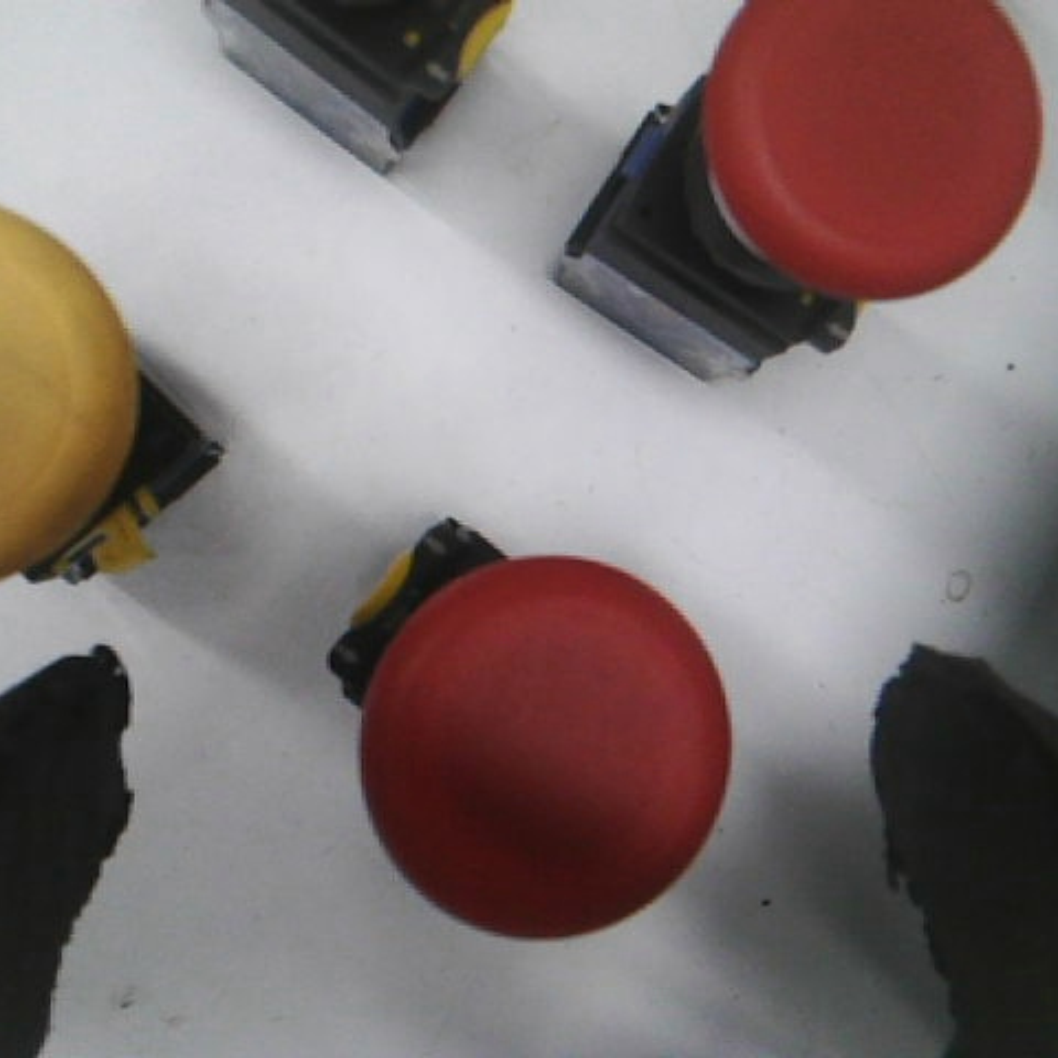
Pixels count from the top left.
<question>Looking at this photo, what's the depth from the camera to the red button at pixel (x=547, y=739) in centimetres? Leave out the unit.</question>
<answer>10.8</answer>
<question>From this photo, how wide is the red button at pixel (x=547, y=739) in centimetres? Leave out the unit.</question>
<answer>3.8</answer>
